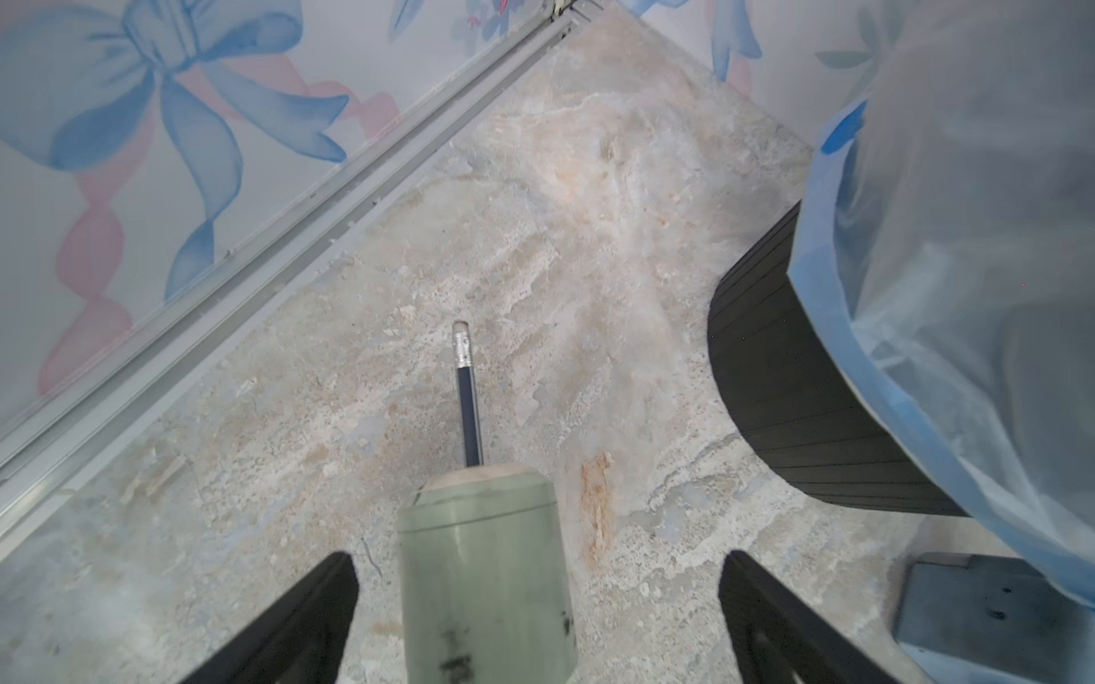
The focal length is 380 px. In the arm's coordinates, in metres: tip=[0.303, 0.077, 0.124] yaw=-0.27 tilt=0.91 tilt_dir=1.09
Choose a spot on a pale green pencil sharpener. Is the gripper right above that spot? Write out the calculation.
Pale green pencil sharpener: pixel (482, 568)
Where the gripper would land: (521, 558)
Error right in the picture: about -0.012 m
Error up in the picture: about -0.002 m
Picture right, in the arm's axes = (cos(yaw), sin(yaw)) = (cos(-0.27), sin(-0.27)) = (0.964, -0.267)
Picture up, in the arm's axes = (-sin(yaw), cos(yaw)) = (0.267, 0.964)
Move = error right * picture right + error up * picture up = -0.012 * (0.964, -0.267) + (-0.002) * (0.267, 0.964) = (-0.012, 0.001) m
New position = tip + move = (0.303, 0.077) + (-0.012, 0.001) = (0.291, 0.078) m
Distance to move = sqrt((-0.012)^2 + 0.001^2) = 0.012 m
Lined up (within 0.02 m)? 0.012 < 0.02, so yes
